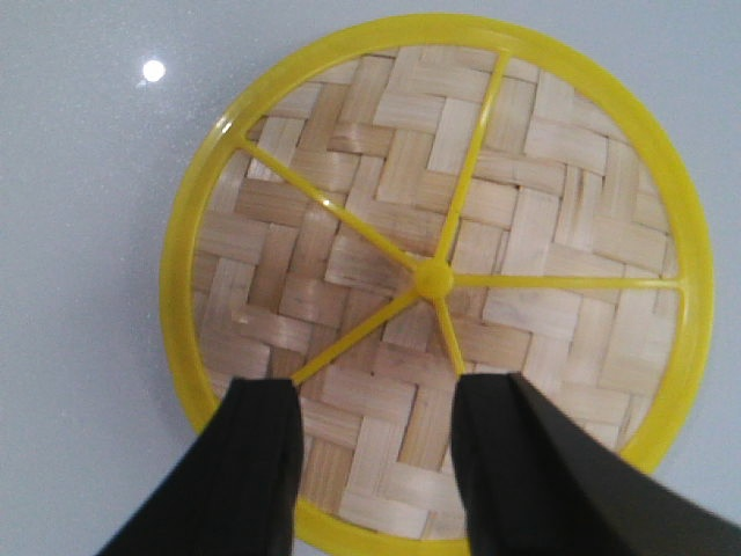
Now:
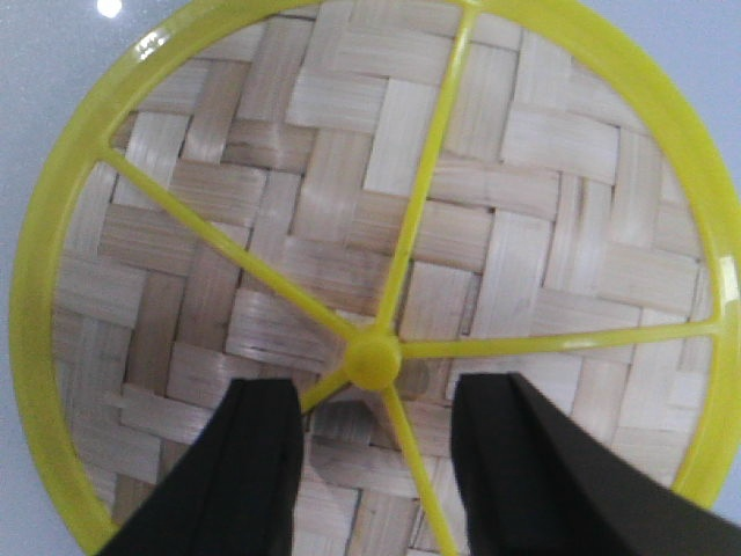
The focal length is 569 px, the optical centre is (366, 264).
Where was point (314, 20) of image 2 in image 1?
[394, 58]
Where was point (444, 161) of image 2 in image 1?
[484, 152]
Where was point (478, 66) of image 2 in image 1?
[509, 92]
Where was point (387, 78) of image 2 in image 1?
[445, 97]
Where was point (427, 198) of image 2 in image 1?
[472, 177]
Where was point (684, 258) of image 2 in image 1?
[656, 232]
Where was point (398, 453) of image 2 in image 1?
[447, 358]
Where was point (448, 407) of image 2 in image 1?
[484, 324]
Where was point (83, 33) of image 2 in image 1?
[223, 65]
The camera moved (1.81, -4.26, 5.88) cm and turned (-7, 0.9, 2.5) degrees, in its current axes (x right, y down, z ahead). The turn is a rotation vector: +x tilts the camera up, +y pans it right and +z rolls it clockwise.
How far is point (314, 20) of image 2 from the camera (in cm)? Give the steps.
In image 1: (394, 58)
Lens distortion: small
Corrected for the turn = (394, 58) rotated by (7, -0.9, -2.5) degrees = (375, -25)
Parallax in x = 375 - 314 = 61 px
Pixels from centre = 375 - 366 = 9 px
Depth = (focal length × move right - pixels from centre × move ahead) / parallax = (569 × 1.81 - 9 × 5.88) / 61 = (1029.89 - 52.92) / 61 = 976.97 / 61 = 16.0 cm
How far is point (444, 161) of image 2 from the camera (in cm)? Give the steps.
In image 1: (484, 152)
Lens distortion: small
Corrected for the turn = (484, 152) rotated by (7, -0.9, -2.5) degrees = (472, 73)
Parallax in y = 73 - 161 = -88 px
Pixels from centre = 73 - 264 = -191 px
Depth = (focal length × move down - pixels from centre × move ahead) / parallax = (569 × (-4.26) - (-191) × 5.88) / (-88) = (-2423.94 - (-1123.08)) / (-88) = -1300.86 / (-88) = 14.8 cm
